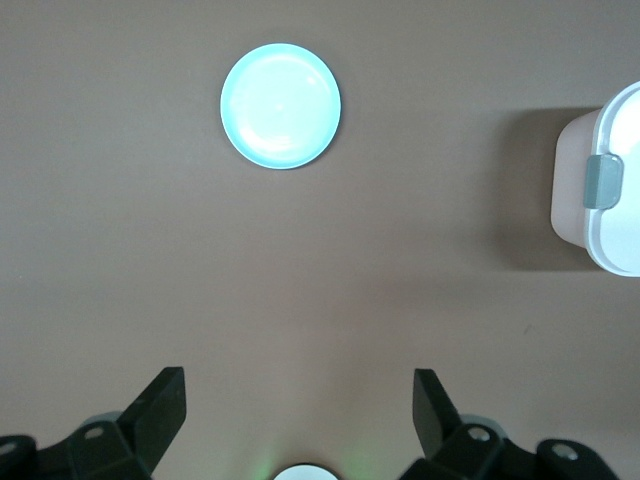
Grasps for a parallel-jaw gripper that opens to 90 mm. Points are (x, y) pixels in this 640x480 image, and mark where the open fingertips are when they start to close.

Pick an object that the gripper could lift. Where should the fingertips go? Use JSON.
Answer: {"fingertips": [[299, 92], [331, 64]]}

